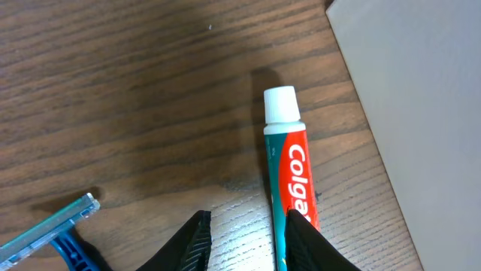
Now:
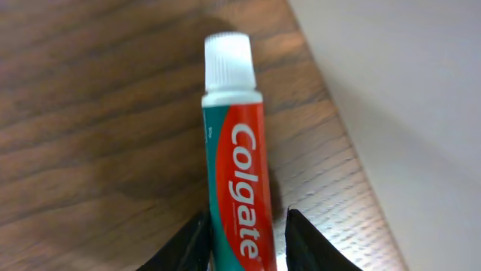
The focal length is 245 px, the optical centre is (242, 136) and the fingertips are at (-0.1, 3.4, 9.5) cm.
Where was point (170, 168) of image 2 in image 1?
[255, 171]
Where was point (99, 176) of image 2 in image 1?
[205, 172]
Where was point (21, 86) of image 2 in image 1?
[157, 104]
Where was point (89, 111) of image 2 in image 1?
[202, 125]
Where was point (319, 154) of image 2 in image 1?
[358, 168]
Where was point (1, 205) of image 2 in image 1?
[135, 187]
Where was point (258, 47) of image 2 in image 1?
[321, 90]
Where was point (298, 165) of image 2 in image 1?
[343, 174]
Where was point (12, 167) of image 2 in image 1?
[145, 161]
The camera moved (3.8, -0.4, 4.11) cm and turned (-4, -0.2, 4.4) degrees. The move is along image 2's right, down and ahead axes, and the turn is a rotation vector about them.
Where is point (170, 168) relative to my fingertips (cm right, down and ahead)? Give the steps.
Match in image 1: (255, 171)
Lens distortion: small
Without the rotation = (255, 171) rotated by (4, 0.2, -4.4) degrees = (258, 153)
Shift in x = 258 - 170 = 88 px
Pixels from centre = 258 - 242 = 16 px
Depth = (focal length * move right - pixels from centre * move ahead) / shift = (245 * 3.8 - 16 * 4.11) / 88 = (931 - 65.76) / 88 = 865.24 / 88 = 9.8 cm
Right of the camera = (x - centre x) * depth / focal length = (170 - 242) * 9.8 / 245 = -2.9 cm
Down from the camera = (y - centre y) * depth / focal length = (168 - 136) * 9.8 / 245 = 1.3 cm
Offset = (right, down, depth) - fingertips = (-2.9, 1.3, 9.8) - (-0.1, 3.4, 9.5) = (-2.8, -2.1, 0.3) cm
Would closing now pinch that exact spot? maybe
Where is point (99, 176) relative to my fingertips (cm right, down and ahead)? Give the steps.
Match in image 1: (205, 172)
Lens distortion: small
Without the rotation = (205, 172) rotated by (4, 0.2, -4.4) degrees = (208, 157)
Shift in x = 208 - 99 = 109 px
Pixels from centre = 208 - 242 = -34 px
Depth = (focal length * move right - pixels from centre * move ahead) / shift = (245 * 3.8 - (-34) * 4.11) / 109 = (931 - (-139.74)) / 109 = 1070.74 / 109 = 9.8 cm
Right of the camera = (x - centre x) * depth / focal length = (99 - 242) * 9.8 / 245 = -5.7 cm
Down from the camera = (y - centre y) * depth / focal length = (176 - 136) * 9.8 / 245 = 1.6 cm
Offset = (right, down, depth) - fingertips = (-5.7, 1.6, 9.8) - (-0.1, 3.4, 9.5) = (-5.6, -1.8, 0.3) cm
Would closing now pinch that exact spot? no
